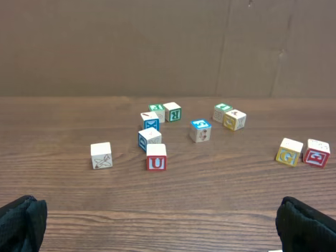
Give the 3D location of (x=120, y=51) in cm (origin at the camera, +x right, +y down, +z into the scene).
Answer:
(-11.9, -18.6, 57.7)

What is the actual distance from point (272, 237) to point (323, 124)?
0.342 metres

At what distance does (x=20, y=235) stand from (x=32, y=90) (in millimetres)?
658

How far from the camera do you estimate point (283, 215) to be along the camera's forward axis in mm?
93

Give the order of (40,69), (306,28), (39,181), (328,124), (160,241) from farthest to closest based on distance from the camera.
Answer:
1. (40,69)
2. (306,28)
3. (328,124)
4. (39,181)
5. (160,241)

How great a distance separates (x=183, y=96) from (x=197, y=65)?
89 millimetres

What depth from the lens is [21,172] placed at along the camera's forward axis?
34.7cm

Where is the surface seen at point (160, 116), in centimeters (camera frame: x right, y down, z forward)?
(-1.6, -2.0, 48.7)

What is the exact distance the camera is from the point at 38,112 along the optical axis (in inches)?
20.65

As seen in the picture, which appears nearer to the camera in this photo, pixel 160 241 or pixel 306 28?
pixel 160 241

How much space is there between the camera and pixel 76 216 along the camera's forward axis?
0.282m

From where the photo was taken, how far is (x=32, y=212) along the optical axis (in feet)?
0.273

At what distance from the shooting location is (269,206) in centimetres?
30.9

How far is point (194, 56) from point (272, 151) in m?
0.298

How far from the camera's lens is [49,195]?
0.310 m

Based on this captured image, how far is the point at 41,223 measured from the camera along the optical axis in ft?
0.297

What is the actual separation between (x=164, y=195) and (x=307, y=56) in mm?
513

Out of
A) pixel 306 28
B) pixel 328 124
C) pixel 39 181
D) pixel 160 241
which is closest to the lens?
pixel 160 241

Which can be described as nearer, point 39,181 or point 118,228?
point 118,228

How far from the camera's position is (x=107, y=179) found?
0.342 metres

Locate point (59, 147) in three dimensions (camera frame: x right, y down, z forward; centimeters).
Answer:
(-19.6, 3.8, 40.9)

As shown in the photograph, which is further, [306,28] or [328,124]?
[306,28]

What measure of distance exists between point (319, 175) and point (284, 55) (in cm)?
33.6
